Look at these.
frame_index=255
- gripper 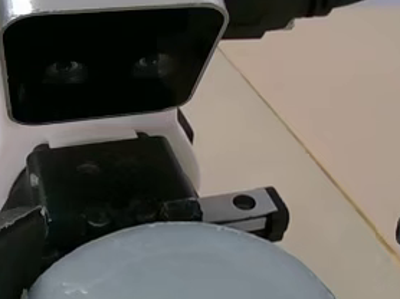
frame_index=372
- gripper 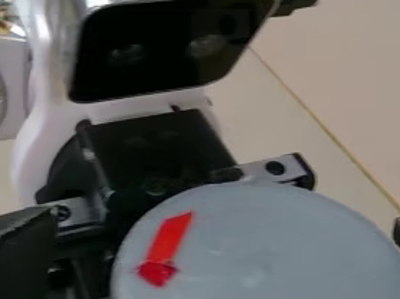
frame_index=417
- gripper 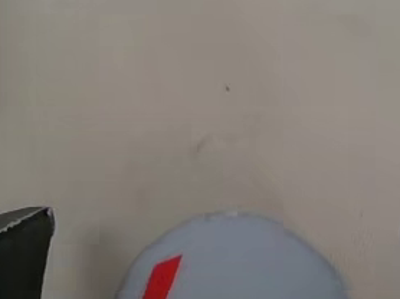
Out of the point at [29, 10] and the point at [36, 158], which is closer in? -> point at [36, 158]
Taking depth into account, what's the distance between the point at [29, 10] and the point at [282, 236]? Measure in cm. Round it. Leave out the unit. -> 9
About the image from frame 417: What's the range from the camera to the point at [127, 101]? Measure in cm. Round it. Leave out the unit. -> 14
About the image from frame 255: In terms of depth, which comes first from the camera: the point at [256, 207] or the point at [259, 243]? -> point at [259, 243]
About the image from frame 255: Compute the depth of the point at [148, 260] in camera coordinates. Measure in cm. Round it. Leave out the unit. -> 9
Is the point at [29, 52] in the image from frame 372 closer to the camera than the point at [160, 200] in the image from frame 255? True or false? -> false
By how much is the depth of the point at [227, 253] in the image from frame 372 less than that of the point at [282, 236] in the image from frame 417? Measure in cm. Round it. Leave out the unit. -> 3
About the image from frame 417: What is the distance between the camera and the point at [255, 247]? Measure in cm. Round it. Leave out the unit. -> 12
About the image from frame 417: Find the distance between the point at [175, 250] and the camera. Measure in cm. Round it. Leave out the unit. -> 11
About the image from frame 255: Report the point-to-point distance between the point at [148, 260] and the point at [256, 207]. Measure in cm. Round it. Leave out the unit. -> 5
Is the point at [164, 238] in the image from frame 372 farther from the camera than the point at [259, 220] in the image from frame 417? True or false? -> false
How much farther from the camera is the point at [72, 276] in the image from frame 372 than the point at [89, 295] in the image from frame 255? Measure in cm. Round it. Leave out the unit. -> 5
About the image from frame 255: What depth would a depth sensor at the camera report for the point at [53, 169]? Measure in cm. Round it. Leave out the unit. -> 13
